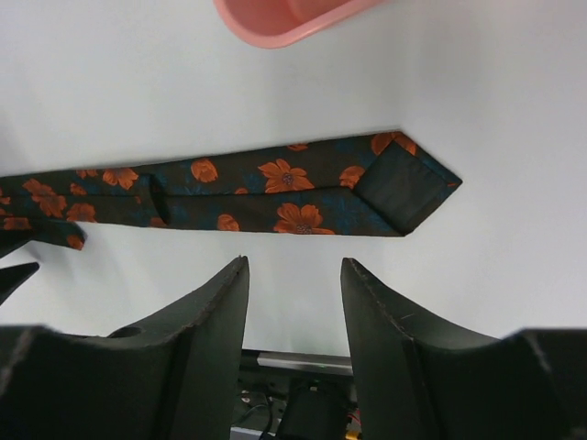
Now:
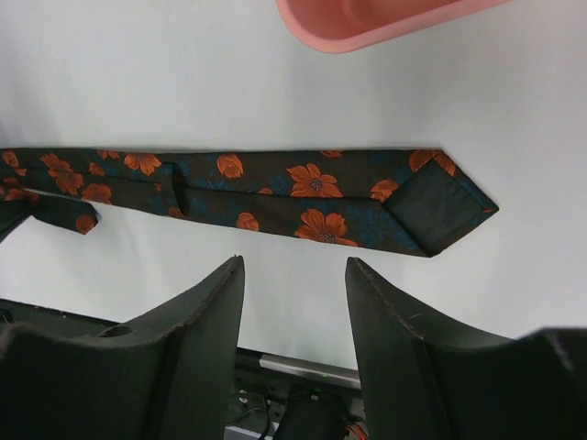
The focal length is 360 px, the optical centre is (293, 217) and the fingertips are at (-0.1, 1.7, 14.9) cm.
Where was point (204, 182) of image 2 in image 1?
[182, 189]
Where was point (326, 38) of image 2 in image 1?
[266, 34]
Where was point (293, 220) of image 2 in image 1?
[270, 216]
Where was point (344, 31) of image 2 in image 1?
[285, 26]
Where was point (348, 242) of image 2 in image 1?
[324, 231]
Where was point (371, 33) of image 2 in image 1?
[309, 24]
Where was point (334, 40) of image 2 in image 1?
[274, 36]
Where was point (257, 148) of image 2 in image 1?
[227, 150]
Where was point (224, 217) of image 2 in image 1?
[205, 221]
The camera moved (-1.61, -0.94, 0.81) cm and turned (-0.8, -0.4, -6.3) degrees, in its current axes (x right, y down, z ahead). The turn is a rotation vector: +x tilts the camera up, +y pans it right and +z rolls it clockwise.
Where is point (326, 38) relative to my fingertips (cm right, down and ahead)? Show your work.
In image 1: (266, 34)
Lens distortion: small
With the camera's turn undone = (266, 34) rotated by (0.8, 0.4, 6.3) degrees = (289, 26)
Shift in x = 289 - 326 = -37 px
Pixels from centre = 289 - 293 = -4 px
Depth = (focal length * move right - pixels from centre * move ahead) / shift = (360 * (-1.61) - (-4) * 0.81) / (-37) = (-579.6 - (-3.24)) / (-37) = -576.36 / (-37) = 15.6 cm
Right of the camera = (x - centre x) * depth / focal length = (326 - 293) * 15.6 / 360 = 1.4 cm
Down from the camera = (y - centre y) * depth / focal length = (38 - 217) * 15.6 / 360 = -7.8 cm
From the fingertips = (right, down, depth) - fingertips = (1.4, -7.8, 15.6) - (-0.1, 1.7, 14.9) = (1.5, -9.5, 0.7) cm
Between the fingers? no
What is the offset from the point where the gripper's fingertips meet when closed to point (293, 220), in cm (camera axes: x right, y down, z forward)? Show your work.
In image 1: (270, 216)
Lens distortion: small
With the camera's turn undone = (270, 216) rotated by (0.8, 0.4, 6.3) degrees = (273, 209)
Shift in x = 273 - 293 = -20 px
Pixels from centre = 273 - 293 = -20 px
Depth = (focal length * move right - pixels from centre * move ahead) / shift = (360 * (-1.61) - (-20) * 0.81) / (-20) = (-579.6 - (-16.2)) / (-20) = -563.4 / (-20) = 28.2 cm
Right of the camera = (x - centre x) * depth / focal length = (293 - 293) * 28.2 / 360 = 0.0 cm
Down from the camera = (y - centre y) * depth / focal length = (220 - 217) * 28.2 / 360 = 0.2 cm
From the fingertips = (right, down, depth) - fingertips = (0.0, 0.2, 28.2) - (-0.1, 1.7, 14.9) = (0.1, -1.5, 13.3) cm
Between the fingers? no
